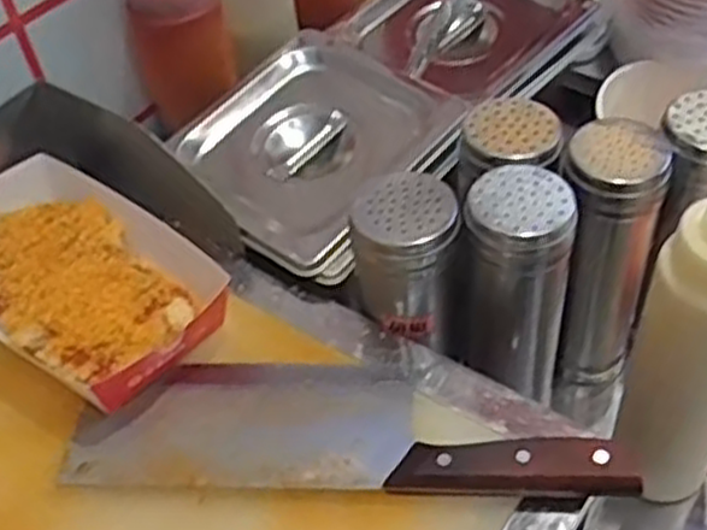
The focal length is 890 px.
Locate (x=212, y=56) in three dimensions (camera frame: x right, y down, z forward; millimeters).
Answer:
(-105, -157, 708)

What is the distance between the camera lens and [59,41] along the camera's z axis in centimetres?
71.2

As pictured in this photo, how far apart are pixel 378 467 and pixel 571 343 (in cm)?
22.3

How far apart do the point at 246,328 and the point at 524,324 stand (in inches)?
6.65

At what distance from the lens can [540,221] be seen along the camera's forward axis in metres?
0.49

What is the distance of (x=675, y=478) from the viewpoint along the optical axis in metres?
0.55

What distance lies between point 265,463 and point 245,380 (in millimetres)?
60

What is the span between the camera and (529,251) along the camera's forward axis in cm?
49.4

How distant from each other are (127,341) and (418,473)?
0.18 m

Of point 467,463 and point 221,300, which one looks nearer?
point 467,463

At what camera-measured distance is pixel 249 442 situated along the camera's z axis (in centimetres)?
48.0

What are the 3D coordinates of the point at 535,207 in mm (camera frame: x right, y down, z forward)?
(102, -32, 494)

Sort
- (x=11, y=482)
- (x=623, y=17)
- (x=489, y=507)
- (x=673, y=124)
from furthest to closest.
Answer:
(x=623, y=17) > (x=673, y=124) > (x=11, y=482) > (x=489, y=507)

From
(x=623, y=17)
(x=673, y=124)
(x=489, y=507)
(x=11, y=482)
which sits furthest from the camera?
(x=623, y=17)

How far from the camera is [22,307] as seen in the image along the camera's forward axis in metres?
0.54

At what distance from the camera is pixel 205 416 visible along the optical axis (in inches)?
19.51

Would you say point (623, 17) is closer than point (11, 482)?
No

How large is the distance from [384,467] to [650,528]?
0.23m

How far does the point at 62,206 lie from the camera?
58.5cm

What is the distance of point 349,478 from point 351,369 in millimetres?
75

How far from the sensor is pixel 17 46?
0.63m

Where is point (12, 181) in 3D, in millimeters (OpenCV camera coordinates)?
(-213, -51, 596)

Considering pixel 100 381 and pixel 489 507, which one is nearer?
pixel 489 507
